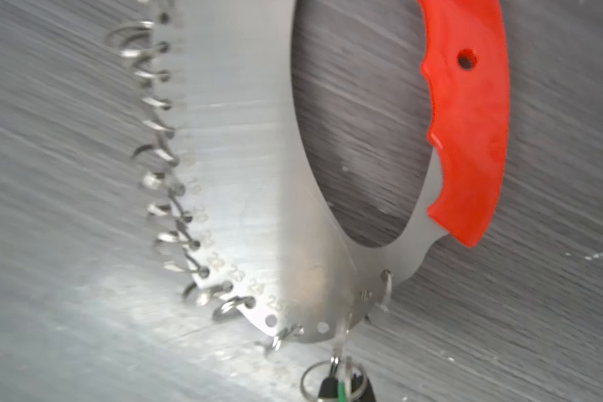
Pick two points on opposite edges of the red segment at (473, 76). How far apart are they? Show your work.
Physical size ~ 2.8 cm
Opposite edges: (427, 81), (508, 73)
Size in the image = sqrt((508 - 427)**2 + (81 - 73)**2) = 81 px
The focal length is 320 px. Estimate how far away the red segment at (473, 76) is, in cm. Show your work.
Distance from the camera = focal length * physical size / size in the image = 320 * 2.8 / 81 = 11.1 cm
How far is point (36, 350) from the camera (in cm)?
13.9
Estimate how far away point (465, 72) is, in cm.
11.3
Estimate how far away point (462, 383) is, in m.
0.136
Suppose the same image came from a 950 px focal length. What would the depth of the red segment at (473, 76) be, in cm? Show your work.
Distance from the camera = focal length * physical size / size in the image = 950 * 2.8 / 81 = 32.8 cm
